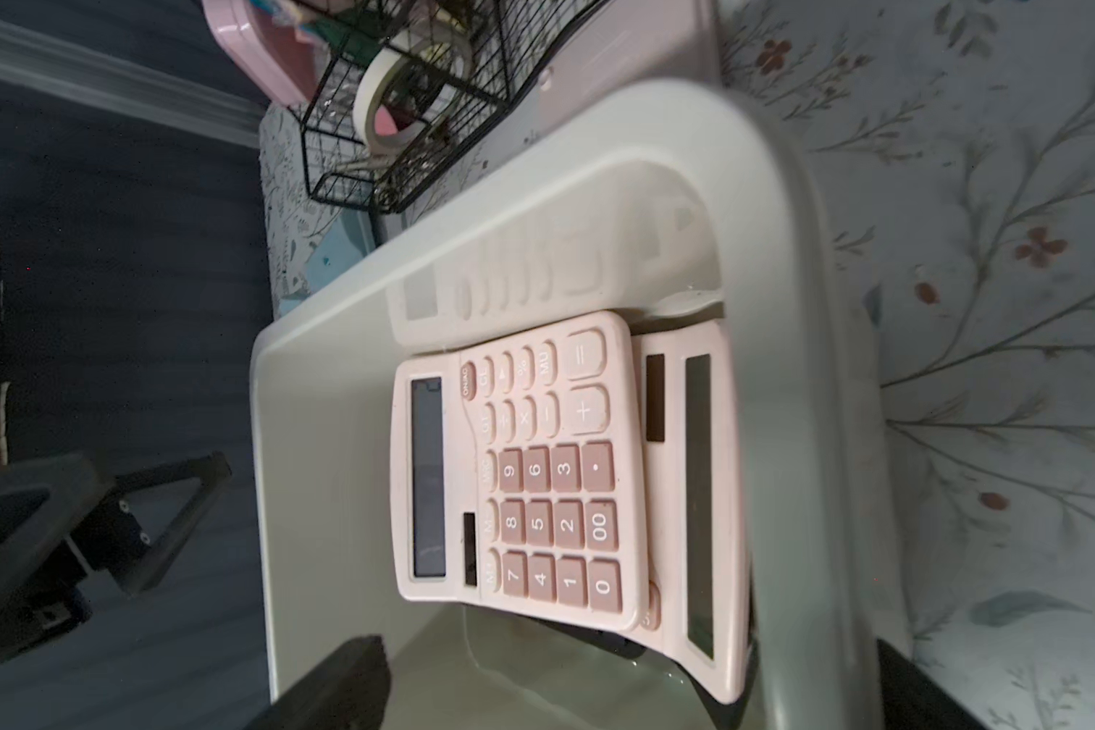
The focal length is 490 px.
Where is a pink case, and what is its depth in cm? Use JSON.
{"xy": [261, 46], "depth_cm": 30.6}
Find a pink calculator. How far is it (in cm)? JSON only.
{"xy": [565, 484], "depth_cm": 18.9}
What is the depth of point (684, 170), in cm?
8.3
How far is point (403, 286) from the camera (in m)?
0.160
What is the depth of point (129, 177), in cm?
65.5
